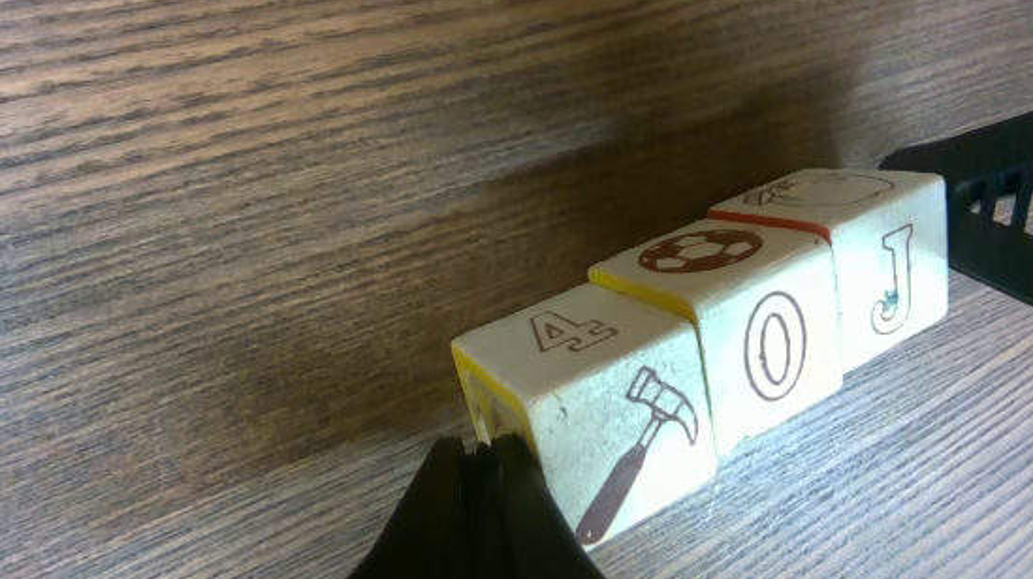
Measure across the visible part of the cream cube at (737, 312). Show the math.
Actual size ~ 3.8 cm
Opposite edges: (690, 226), (793, 414)
Size in the image = sqrt((793 - 690)**2 + (414 - 226)**2) = 214 px
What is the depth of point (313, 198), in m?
0.096
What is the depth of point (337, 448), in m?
0.104
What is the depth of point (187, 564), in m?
0.097
